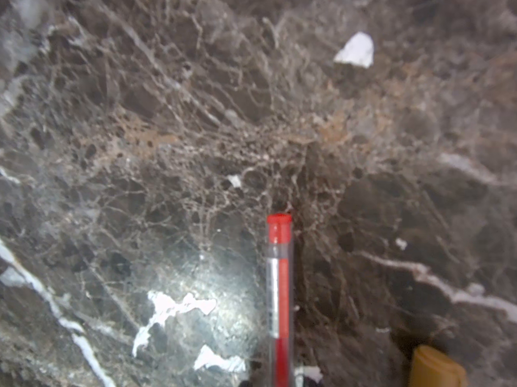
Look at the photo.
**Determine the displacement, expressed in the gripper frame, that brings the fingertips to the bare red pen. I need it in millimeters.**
2 to the right / 39 up / 7 forward

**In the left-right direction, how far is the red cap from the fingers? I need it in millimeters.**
2 to the right

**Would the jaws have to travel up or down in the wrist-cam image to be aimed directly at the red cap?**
up

